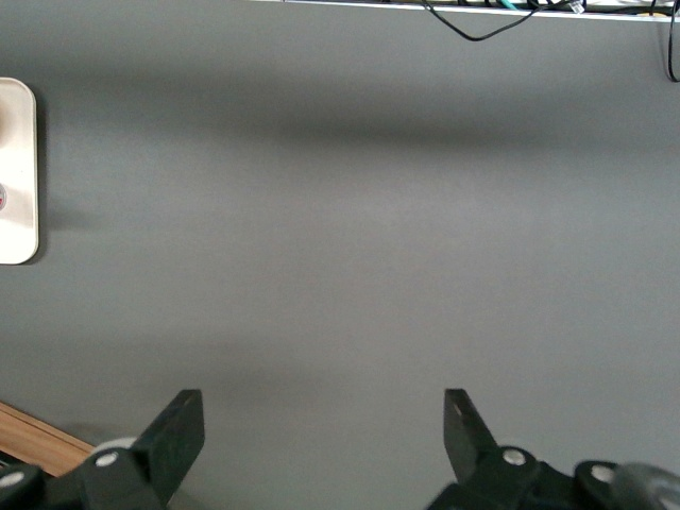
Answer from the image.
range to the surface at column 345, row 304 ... 614 millimeters
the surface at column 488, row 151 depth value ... 600 millimeters
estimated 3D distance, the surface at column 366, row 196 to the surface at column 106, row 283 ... 388 millimeters
